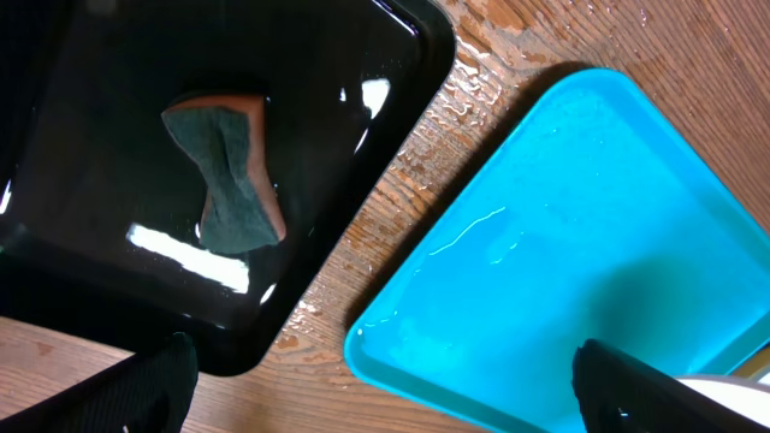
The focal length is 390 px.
the sponge left/right of gripper = Left
axial distance tip to the teal tray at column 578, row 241 = 8 inches
the teal tray lateral displacement from the fingertips = Right: 6 inches
forward reach from the jaw tips to the sponge = 5 inches
